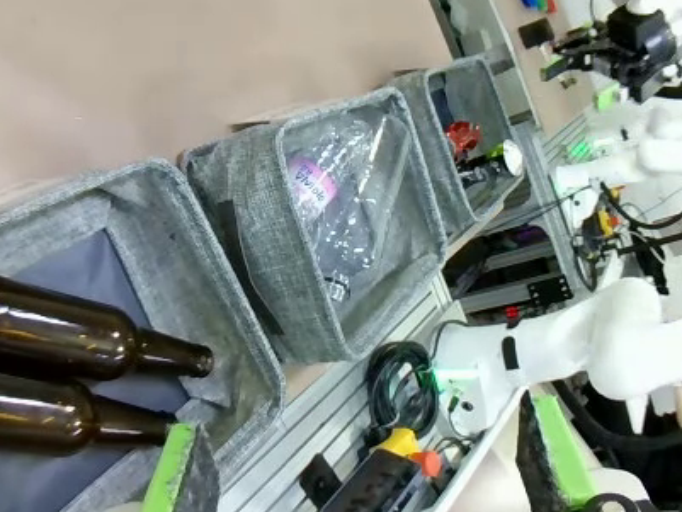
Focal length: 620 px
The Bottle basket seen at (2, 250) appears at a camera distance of 38 centimeters.
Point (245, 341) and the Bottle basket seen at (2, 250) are 20 centimeters apart.
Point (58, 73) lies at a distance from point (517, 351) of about 79 centimeters.
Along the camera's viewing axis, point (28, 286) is 36 centimeters out.
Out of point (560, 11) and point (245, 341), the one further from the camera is point (560, 11).
